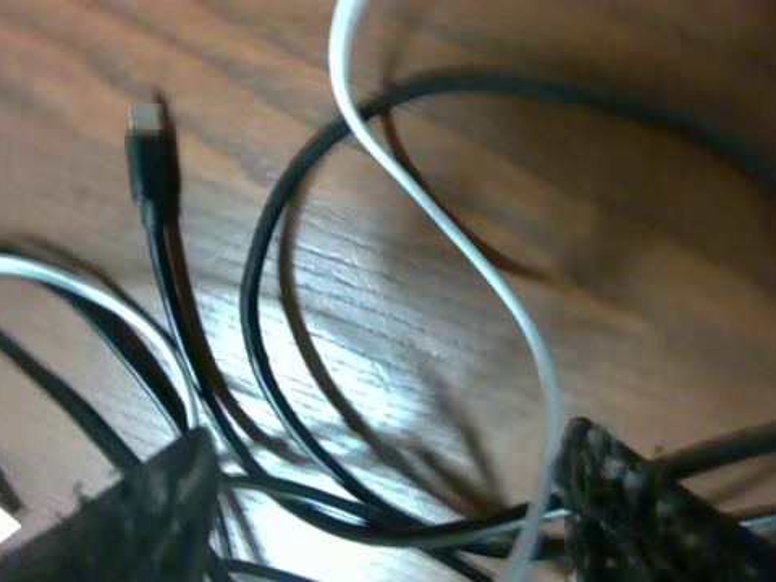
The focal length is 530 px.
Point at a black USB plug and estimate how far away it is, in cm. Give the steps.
Location: (154, 175)
Edge pixels: (146, 104), (160, 220)
Apparent size = √((160 − 146)² + (220 − 104)²) = 117 px
Real size ≈ 3.2 cm
Distance from the camera = focal length × real size ÷ apparent size = 530 × 3.2 ÷ 117 = 14.5 cm
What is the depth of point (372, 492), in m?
0.158
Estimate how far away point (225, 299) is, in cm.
15.2
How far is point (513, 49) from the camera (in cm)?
12.6
